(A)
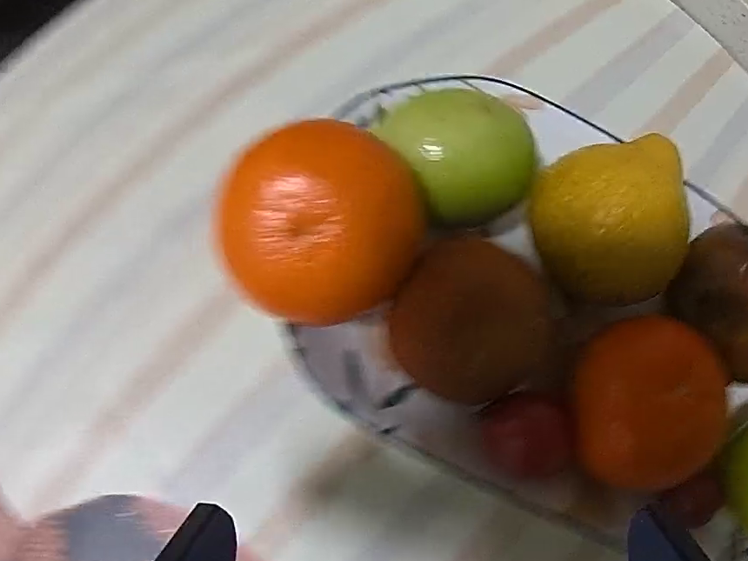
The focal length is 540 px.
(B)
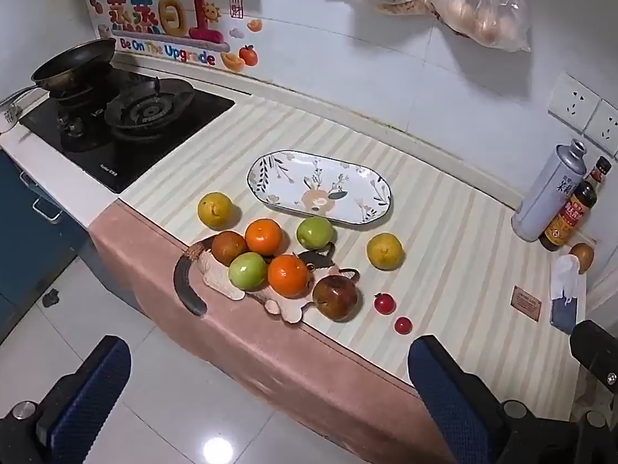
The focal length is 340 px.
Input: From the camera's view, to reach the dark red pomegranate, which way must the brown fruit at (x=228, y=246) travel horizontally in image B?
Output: Right.
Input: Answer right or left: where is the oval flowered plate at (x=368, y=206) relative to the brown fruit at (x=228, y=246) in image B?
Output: Right.
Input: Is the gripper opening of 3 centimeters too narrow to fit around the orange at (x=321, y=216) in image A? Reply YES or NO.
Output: YES.
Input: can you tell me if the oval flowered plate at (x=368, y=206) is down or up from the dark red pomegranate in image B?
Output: Up.
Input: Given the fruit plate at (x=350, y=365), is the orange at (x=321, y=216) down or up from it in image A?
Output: Up.
